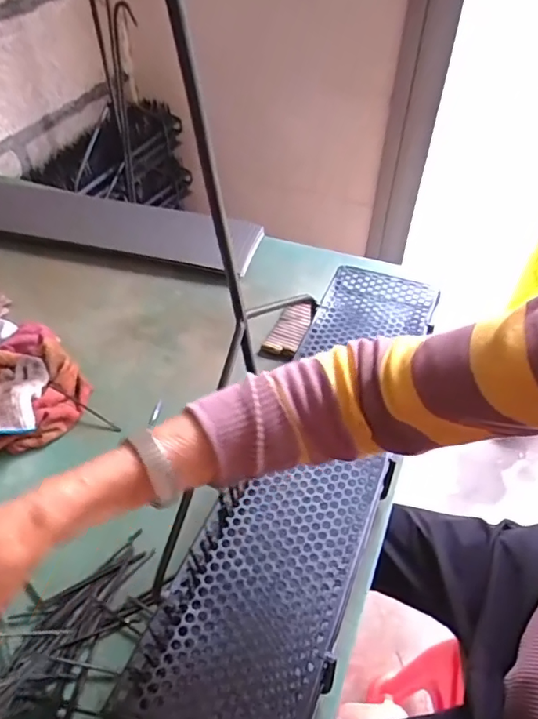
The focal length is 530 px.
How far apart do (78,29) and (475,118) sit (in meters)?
1.126

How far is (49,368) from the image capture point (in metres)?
0.732

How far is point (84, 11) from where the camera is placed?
1506 mm

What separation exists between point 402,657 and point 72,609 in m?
0.788

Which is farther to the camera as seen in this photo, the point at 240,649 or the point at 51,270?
the point at 51,270

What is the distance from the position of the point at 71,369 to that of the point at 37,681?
390 mm

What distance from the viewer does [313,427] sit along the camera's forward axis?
0.371 meters

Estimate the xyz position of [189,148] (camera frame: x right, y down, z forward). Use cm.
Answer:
(-27.7, -73.0, 193.8)

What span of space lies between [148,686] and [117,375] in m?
0.446

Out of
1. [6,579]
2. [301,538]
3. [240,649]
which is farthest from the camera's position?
[301,538]

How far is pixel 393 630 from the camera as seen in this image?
104.7 centimetres

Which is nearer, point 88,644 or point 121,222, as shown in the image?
point 88,644

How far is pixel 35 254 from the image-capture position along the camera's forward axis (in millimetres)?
960

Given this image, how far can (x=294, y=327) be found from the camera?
80.8cm

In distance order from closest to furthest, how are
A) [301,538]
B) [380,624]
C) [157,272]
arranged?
1. [301,538]
2. [157,272]
3. [380,624]

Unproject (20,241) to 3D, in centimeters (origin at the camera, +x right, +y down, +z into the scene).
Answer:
(-44.0, -20.5, 96.4)

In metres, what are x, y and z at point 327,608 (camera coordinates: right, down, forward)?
(0.050, 0.212, 0.427)

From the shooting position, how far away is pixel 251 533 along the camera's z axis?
475mm

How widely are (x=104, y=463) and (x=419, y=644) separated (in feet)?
3.209

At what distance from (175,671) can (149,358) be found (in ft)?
1.529

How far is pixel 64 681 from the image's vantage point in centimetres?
45.0

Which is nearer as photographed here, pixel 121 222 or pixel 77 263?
pixel 77 263

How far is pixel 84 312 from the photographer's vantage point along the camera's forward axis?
841 mm
